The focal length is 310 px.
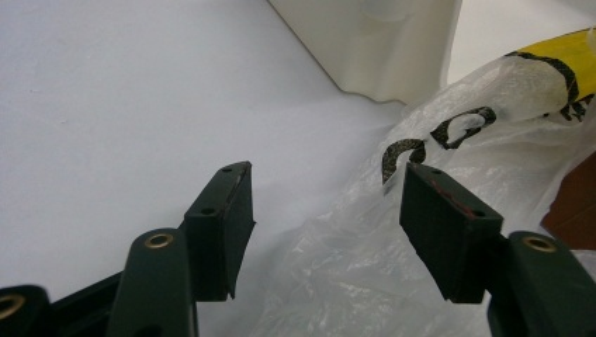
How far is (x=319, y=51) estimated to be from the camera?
19.2 centimetres

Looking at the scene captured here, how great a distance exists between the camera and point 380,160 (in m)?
0.128

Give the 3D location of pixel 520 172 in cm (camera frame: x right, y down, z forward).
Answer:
(9.4, 0.2, 12.7)

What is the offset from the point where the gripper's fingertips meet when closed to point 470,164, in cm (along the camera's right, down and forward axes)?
(6.1, -0.8, 1.3)

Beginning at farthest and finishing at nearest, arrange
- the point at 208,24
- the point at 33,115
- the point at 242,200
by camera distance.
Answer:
the point at 208,24 → the point at 33,115 → the point at 242,200

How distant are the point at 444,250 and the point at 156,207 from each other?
0.107m

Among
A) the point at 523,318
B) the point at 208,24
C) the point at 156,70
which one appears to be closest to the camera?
the point at 523,318

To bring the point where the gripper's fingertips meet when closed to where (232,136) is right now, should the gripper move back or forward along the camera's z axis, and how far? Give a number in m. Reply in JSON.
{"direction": "forward", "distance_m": 0.040}

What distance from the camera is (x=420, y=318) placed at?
0.276ft

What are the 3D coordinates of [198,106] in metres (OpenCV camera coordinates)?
(-0.053, -0.034, 0.164)

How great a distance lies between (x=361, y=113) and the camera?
175mm

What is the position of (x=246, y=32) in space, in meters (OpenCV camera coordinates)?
(-0.036, -0.096, 0.216)

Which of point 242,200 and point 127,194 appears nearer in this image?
point 242,200

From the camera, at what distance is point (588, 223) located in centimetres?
12.7

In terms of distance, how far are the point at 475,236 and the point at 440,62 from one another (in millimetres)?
103

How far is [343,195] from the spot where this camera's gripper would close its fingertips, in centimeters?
1.9

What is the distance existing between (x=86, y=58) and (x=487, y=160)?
0.730 feet

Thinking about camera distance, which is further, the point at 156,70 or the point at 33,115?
the point at 156,70

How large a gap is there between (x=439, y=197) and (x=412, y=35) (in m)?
0.097

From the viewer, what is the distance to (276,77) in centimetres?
18.7

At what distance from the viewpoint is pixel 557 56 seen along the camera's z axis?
0.431ft

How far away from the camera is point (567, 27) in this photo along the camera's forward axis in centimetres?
26.2

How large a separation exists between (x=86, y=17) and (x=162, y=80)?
9.4 centimetres

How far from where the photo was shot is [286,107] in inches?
6.73

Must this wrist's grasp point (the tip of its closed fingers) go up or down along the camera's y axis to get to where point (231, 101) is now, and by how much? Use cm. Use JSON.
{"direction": "up", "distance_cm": 4.4}
